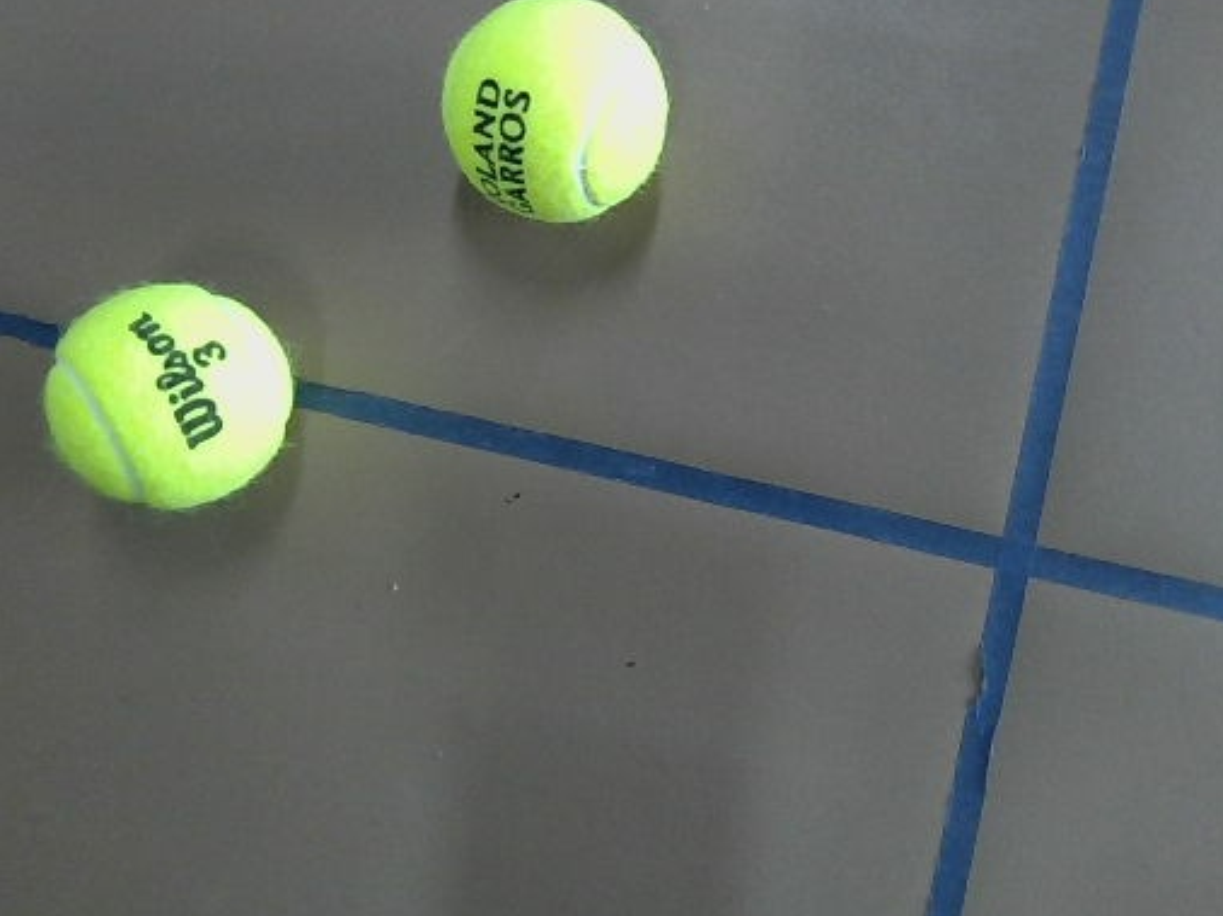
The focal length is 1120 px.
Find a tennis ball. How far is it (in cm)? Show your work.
Pixel: (552, 90)
Edge pixels: (443, 107), (665, 107)
Span in pixels = 665 - 443 = 222 px
Actual span ≈ 6.5 cm
Distance from the camera = focal length × actual span / span in pixels = 1120 × 6.5 / 222 = 32.8 cm
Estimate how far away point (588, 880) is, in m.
0.345
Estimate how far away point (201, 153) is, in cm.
38.6
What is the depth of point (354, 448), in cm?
36.9
